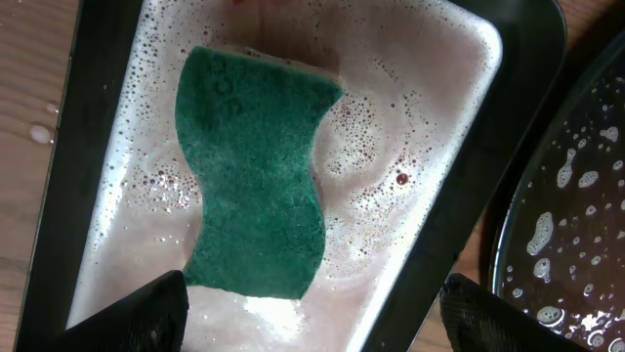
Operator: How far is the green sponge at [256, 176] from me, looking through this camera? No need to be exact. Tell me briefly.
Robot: Somewhere near 6 inches.
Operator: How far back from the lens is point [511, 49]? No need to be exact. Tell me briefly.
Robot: About 7 inches.
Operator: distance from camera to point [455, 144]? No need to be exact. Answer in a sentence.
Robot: The depth is 7 inches.
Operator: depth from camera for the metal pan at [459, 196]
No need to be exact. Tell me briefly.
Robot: Estimated at 8 inches.
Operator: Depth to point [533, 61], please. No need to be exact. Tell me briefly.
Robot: Roughly 7 inches from the viewpoint.
